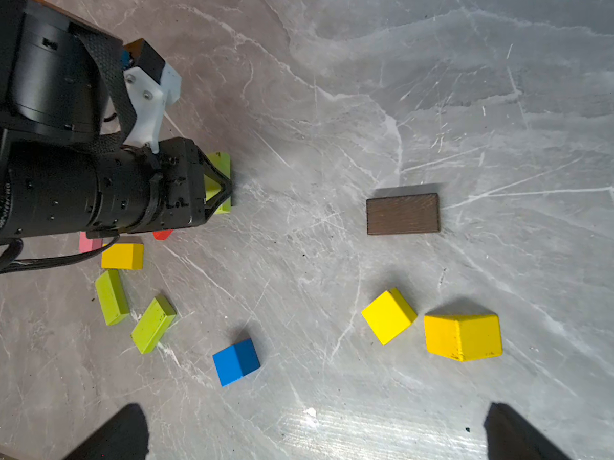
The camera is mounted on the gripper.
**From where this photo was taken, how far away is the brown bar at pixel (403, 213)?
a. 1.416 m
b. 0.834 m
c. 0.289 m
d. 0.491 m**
c

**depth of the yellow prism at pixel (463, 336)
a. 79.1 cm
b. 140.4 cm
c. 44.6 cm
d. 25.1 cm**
d

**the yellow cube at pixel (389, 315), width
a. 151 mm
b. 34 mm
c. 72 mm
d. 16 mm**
b

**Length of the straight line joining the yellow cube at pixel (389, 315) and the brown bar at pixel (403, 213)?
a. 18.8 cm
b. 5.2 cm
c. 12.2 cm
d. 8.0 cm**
d

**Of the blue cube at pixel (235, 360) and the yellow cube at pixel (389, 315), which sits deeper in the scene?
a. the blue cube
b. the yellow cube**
a

